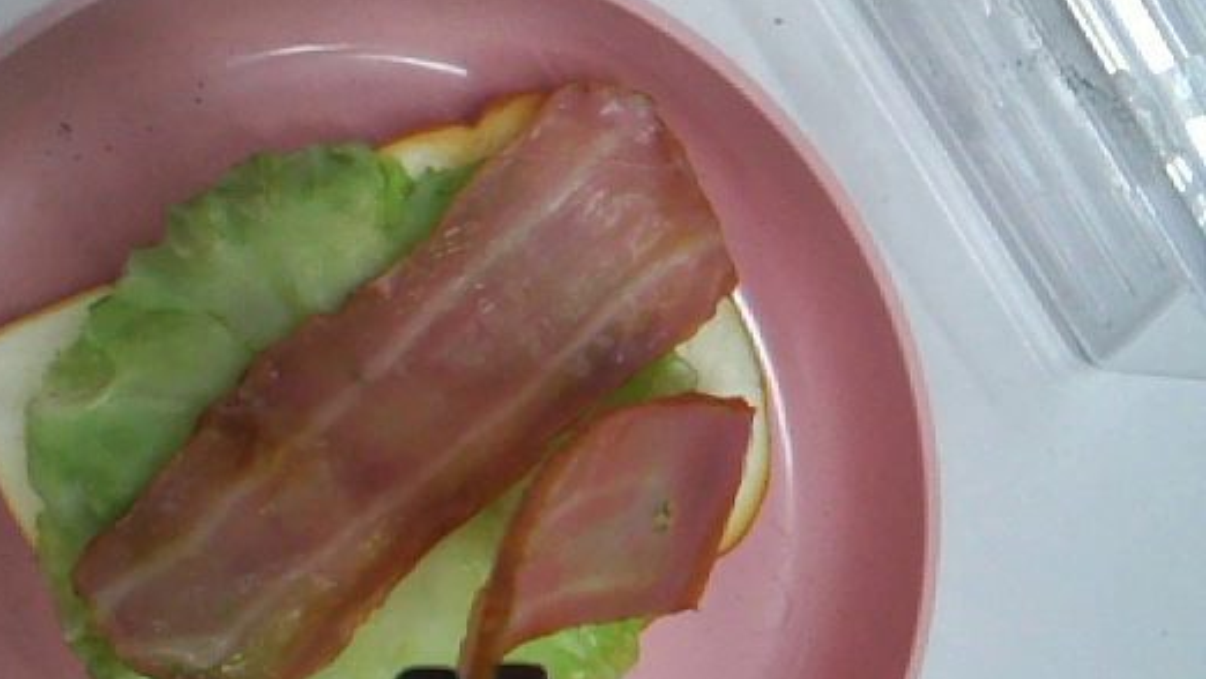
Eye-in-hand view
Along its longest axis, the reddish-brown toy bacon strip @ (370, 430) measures five inches.
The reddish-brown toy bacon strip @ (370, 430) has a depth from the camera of eight inches.
